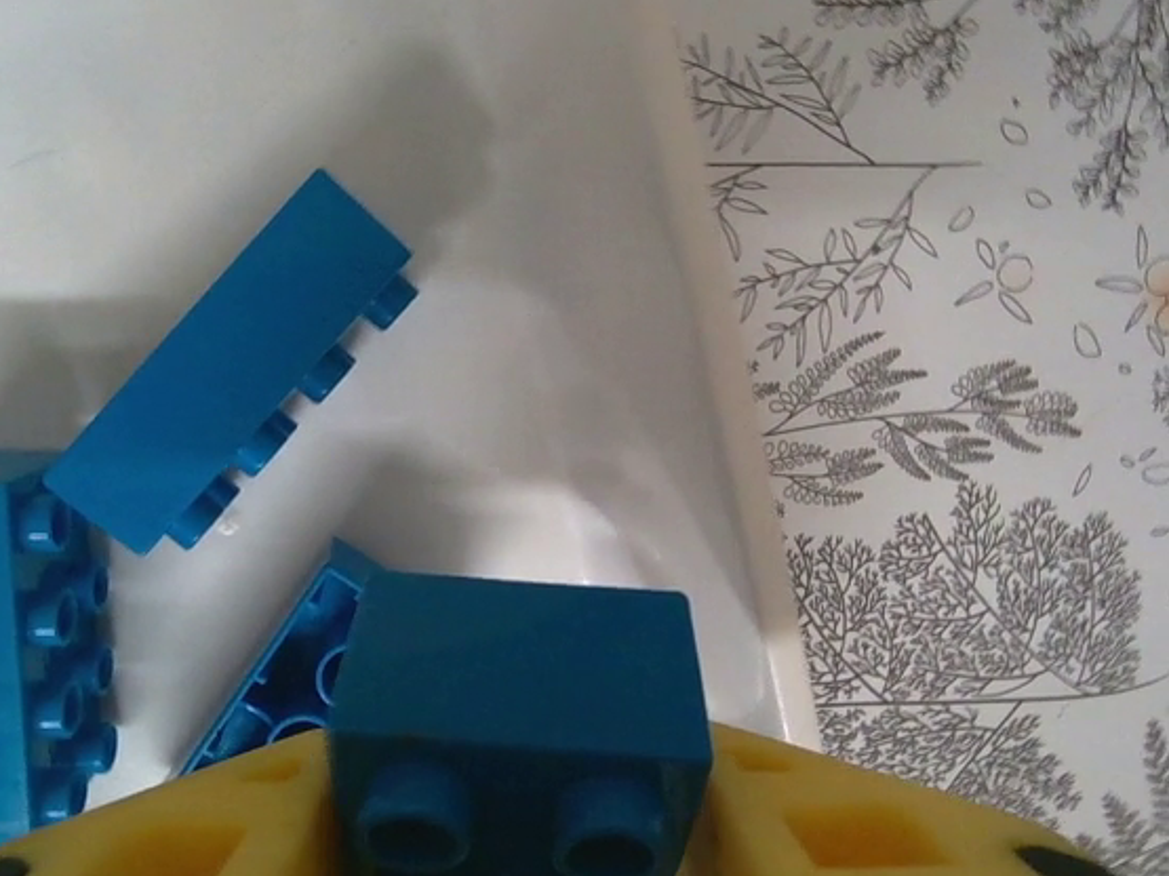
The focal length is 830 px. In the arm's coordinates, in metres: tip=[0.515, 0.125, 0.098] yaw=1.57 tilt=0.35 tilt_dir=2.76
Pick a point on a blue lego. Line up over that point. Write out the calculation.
Blue lego: pixel (519, 685)
Going straight down, the gripper lands at: (515, 763)
Offset right in the image: about -0.003 m
Offset up in the image: about 0.017 m
Image right, in the arm's axes = (cos(yaw), sin(yaw)) = (cos(1.57), sin(1.57)) = (0.001, 1.000)
Image up, in the arm's axes = (-sin(yaw), cos(yaw)) = (-1.000, 0.001)
Move = offset right * image right + offset up * image up = -0.003 * (0.001, 1.000) + 0.017 * (-1.000, 0.001) = (-0.017, -0.003) m
New position = tip + move = (0.515, 0.125) + (-0.017, -0.003) = (0.498, 0.122) m
Length of the move = sqrt((-0.017)^2 + (-0.003)^2) = 0.017 m
Lined up to begin with (within 0.02 m)? 0.017 < 0.02, so yes
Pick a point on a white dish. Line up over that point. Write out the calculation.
White dish: pixel (142, 114)
Going straight down, the gripper lands at: (515, 763)
Offset right in the image: about -0.056 m
Offset up in the image: about 0.090 m
Image right, in the arm's axes = (cos(yaw), sin(yaw)) = (cos(1.57), sin(1.57)) = (0.001, 1.000)
Image up, in the arm's axes = (-sin(yaw), cos(yaw)) = (-1.000, 0.001)
Move = offset right * image right + offset up * image up = -0.056 * (0.001, 1.000) + 0.090 * (-1.000, 0.001) = (-0.090, -0.056) m
New position = tip + move = (0.515, 0.125) + (-0.090, -0.056) = (0.425, 0.069) m
Length of the move = sqrt((-0.090)^2 + (-0.056)^2) = 0.106 m
Lined up to begin with (within 0.02 m)? 0.106 >= 0.02, so no
